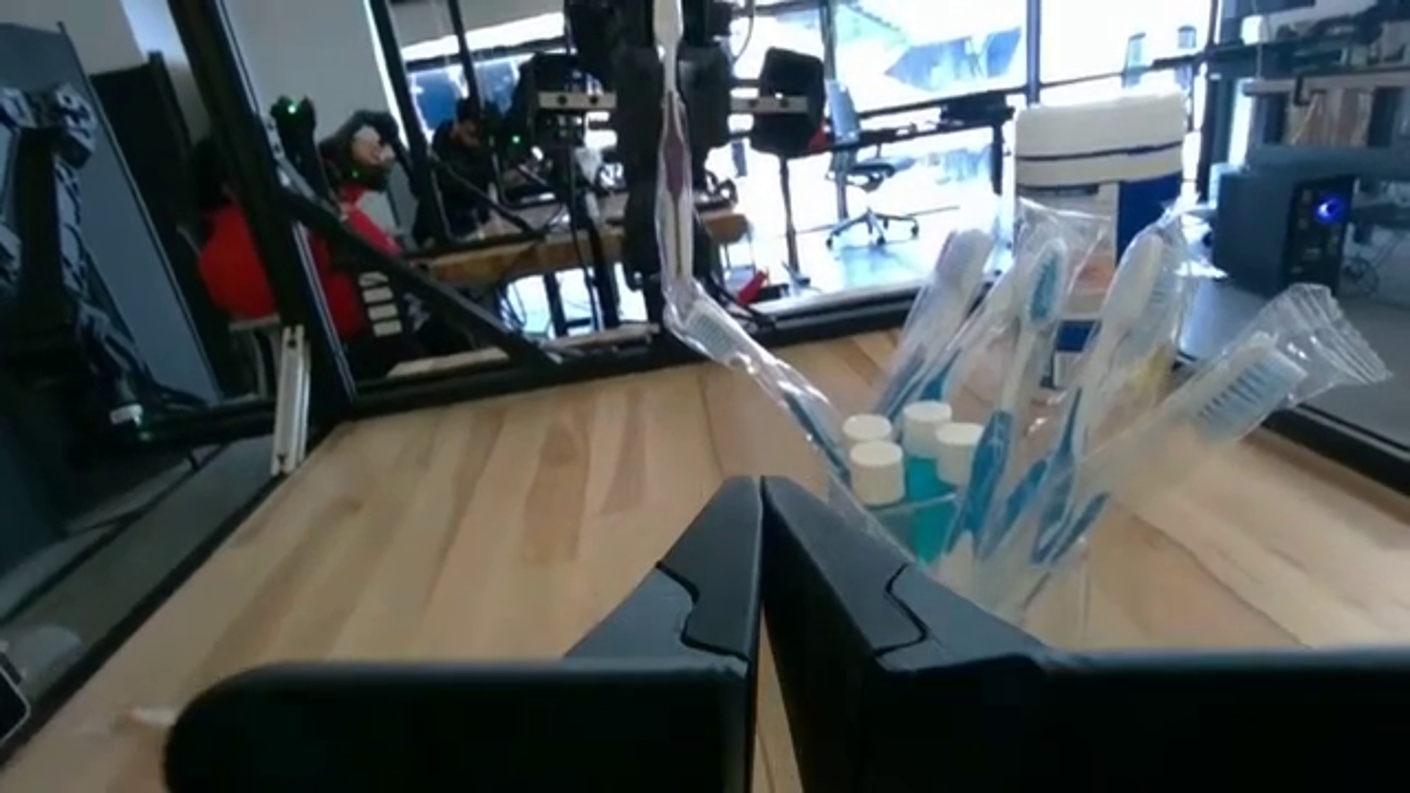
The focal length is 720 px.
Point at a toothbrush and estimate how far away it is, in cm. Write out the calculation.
Location: (1045, 289)
Opposite edges: (953, 549), (1056, 240)
Span in the image = sqrt((1056 - 953)^2 + (549 - 240)^2) = 326 px
Actual span: about 12.2 cm
Depth = focal length * actual span / span in the image = 720 * 12.2 / 326 = 26.9 cm
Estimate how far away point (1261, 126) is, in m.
3.231
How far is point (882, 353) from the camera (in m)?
0.688
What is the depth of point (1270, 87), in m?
3.172
